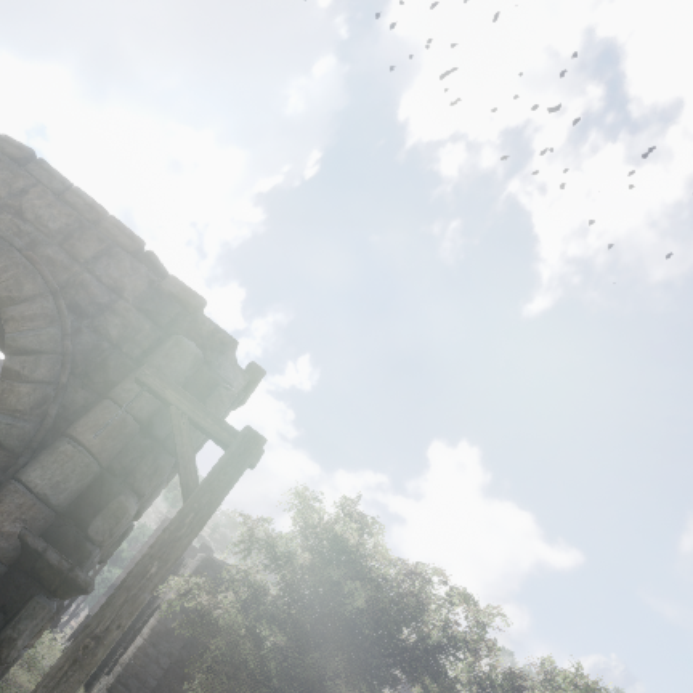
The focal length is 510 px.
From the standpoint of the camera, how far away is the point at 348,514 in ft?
58.5

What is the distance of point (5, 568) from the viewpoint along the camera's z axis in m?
6.03

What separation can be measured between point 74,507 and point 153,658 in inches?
670

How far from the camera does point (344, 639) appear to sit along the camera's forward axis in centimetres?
1448

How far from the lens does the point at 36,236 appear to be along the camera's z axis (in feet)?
24.9

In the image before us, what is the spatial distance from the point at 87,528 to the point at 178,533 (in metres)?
2.15

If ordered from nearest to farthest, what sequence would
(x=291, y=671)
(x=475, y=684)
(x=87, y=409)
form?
(x=87, y=409)
(x=291, y=671)
(x=475, y=684)

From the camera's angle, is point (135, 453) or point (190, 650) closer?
point (135, 453)

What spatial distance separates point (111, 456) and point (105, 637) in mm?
2614

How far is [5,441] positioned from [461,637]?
40.3 feet

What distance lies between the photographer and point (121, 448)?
6.88m

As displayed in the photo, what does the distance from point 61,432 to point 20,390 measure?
0.73 metres

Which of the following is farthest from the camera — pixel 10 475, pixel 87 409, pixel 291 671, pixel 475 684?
pixel 475 684

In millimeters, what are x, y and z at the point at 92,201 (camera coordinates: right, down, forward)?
(-3975, -2326, 8066)

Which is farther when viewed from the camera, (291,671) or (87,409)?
(291,671)

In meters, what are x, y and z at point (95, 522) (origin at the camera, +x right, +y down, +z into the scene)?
(-2.95, 2.02, 6.54)

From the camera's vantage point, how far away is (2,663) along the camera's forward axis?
5.78 meters

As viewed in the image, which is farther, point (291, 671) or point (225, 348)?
point (291, 671)

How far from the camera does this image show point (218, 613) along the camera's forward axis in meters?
14.4

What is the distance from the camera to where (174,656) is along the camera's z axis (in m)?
20.7

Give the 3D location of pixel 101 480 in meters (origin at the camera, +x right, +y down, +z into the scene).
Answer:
(-3.01, 1.60, 6.78)

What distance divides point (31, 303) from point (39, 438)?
1.87m

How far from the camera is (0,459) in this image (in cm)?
645
